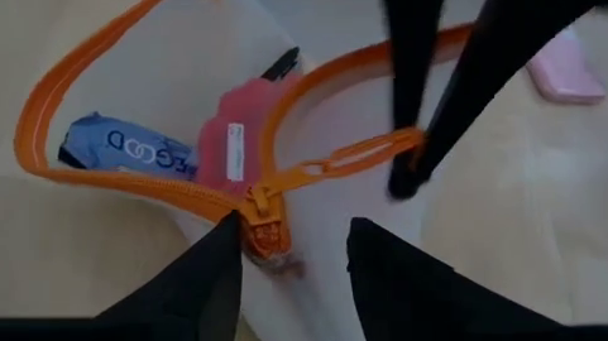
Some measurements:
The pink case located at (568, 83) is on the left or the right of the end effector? right
